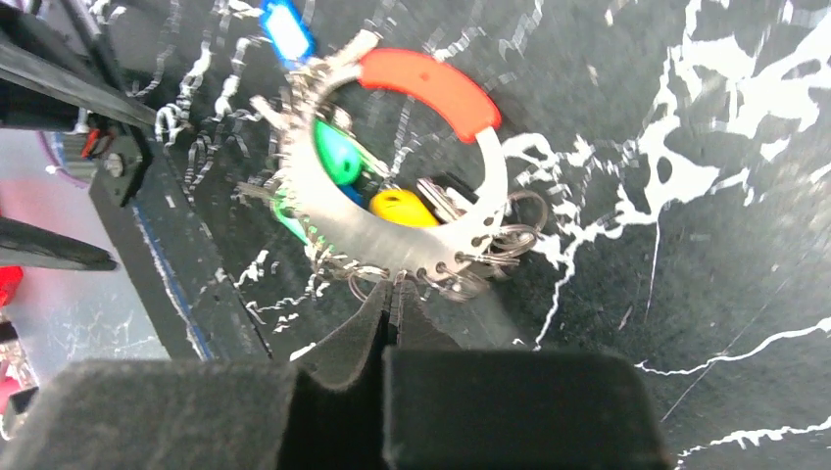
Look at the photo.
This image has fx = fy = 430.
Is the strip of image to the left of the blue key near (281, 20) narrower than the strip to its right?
Yes.
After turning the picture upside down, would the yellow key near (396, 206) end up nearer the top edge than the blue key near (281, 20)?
Yes.
